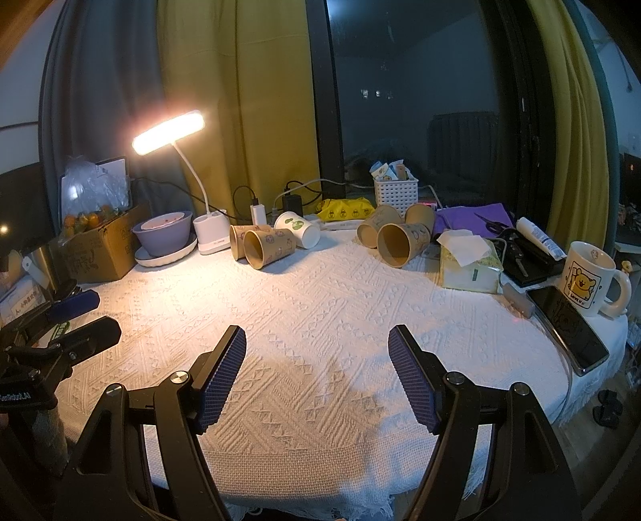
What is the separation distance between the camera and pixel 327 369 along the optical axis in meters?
0.235

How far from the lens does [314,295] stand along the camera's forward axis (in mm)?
360

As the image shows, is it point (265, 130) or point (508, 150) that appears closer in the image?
point (265, 130)

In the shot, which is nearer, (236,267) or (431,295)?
(431,295)

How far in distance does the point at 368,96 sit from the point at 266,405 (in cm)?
73.6

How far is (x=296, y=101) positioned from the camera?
0.484 metres

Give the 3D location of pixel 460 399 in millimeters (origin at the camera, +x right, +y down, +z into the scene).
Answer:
(47, 44, 61)

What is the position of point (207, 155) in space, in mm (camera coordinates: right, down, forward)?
(-260, -253, 503)

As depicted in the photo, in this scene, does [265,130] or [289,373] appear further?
[265,130]

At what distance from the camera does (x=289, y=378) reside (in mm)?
227

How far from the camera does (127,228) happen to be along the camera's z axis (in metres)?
0.475

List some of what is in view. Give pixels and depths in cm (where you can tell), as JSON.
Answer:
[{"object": "plate", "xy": [167, 256], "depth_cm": 48.0}, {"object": "tissue pack", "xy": [470, 268], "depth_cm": 29.4}, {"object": "bear mug", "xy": [589, 276]}, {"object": "white green-printed cup", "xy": [298, 228], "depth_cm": 49.1}, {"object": "phone", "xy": [568, 328]}, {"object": "lit desk lamp", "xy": [170, 130], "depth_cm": 35.9}]

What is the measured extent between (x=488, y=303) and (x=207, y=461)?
37.1 centimetres

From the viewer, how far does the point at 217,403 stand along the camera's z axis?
75mm

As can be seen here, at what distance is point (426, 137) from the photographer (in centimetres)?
66.8

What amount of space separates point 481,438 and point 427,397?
154 millimetres

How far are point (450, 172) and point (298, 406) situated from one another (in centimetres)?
86.6

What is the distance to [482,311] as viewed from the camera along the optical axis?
267mm
